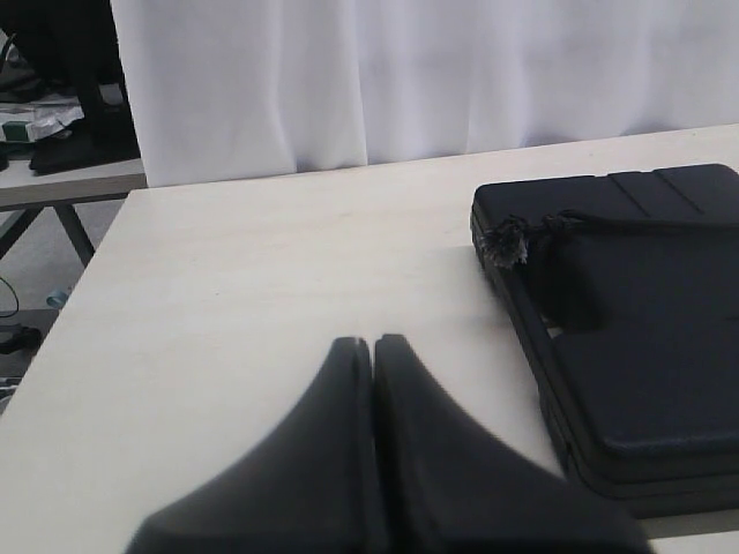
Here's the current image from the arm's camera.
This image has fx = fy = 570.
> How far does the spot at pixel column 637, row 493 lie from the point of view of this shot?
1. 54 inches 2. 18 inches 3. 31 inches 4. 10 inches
4
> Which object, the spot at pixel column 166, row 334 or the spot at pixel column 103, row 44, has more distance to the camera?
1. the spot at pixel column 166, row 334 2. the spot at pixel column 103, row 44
2
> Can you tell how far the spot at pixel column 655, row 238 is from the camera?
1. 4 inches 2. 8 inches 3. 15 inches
3
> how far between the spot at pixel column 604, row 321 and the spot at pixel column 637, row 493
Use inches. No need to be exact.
4 inches
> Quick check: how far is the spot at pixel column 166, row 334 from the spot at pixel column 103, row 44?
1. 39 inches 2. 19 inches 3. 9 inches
2
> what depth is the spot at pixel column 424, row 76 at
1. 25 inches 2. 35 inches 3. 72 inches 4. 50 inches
1
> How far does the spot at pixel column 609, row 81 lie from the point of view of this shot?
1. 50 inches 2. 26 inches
2
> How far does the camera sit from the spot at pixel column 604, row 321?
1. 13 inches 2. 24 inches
1
